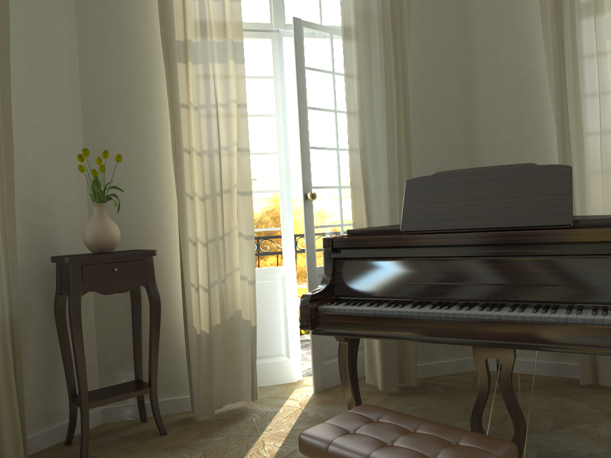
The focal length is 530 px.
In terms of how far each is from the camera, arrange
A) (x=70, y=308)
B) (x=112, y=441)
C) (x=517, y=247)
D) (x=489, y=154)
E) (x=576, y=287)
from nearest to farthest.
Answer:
(x=576, y=287)
(x=517, y=247)
(x=70, y=308)
(x=112, y=441)
(x=489, y=154)

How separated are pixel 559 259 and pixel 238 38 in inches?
96.2

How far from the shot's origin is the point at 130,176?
3490mm

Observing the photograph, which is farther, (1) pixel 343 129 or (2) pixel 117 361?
(1) pixel 343 129

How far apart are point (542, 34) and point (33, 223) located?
366 cm

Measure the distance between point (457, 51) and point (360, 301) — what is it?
2.54 metres

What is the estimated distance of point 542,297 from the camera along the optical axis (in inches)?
82.3

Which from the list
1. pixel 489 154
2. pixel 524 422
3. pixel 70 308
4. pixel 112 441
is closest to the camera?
pixel 524 422

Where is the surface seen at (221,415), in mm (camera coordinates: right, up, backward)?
(-549, -1221, -3465)

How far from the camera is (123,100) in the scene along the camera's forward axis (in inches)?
137

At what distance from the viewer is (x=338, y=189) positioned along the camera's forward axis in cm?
402

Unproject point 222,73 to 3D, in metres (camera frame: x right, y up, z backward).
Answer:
(-0.55, 1.02, -3.46)

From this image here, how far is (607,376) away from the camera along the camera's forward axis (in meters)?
3.53

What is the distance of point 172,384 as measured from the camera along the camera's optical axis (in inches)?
140

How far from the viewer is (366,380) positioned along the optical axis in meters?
3.73

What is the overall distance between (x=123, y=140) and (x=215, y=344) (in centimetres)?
147

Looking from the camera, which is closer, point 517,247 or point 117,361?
point 517,247

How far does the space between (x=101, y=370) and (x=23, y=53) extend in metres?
2.01

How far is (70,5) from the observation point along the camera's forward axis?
3374mm

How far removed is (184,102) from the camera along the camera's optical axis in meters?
3.41

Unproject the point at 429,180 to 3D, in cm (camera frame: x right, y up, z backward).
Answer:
(58, 22, -247)

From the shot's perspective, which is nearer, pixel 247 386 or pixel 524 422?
pixel 524 422

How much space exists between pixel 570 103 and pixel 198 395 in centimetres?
316
